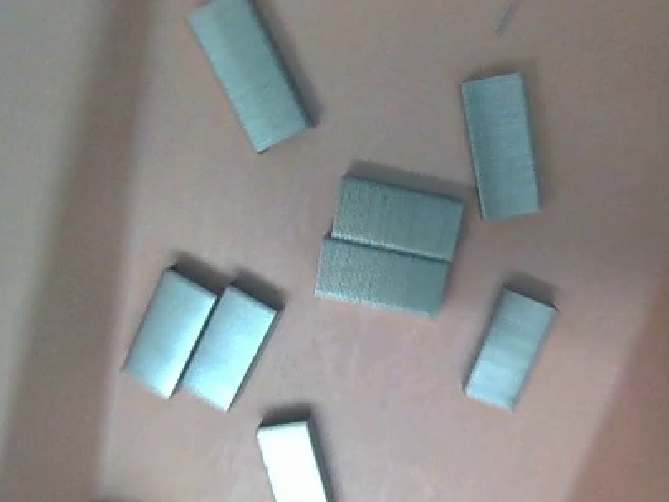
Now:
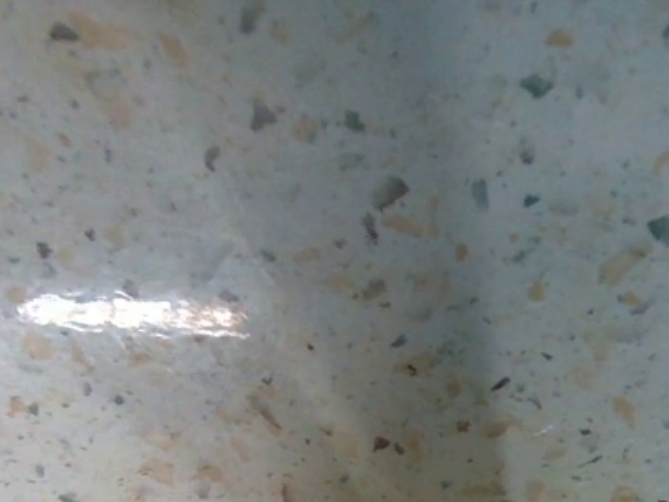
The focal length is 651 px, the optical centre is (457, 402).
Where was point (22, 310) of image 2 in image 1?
out of view
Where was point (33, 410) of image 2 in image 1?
out of view
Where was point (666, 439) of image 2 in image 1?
out of view
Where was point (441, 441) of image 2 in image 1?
out of view
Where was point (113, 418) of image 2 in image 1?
out of view
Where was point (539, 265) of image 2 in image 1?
out of view
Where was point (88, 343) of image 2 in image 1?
out of view
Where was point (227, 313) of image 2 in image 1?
out of view
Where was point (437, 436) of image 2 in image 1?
out of view
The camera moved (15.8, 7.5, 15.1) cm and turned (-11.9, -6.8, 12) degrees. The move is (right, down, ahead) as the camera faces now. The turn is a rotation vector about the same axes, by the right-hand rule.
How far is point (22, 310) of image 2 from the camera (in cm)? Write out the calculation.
Same point in image 1: out of view, so can't triangulate
Depth by eye ~ 6.5 cm
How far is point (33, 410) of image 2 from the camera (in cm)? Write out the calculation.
Same point in image 1: out of view, so can't triangulate
Depth by eye ~ 7.2 cm
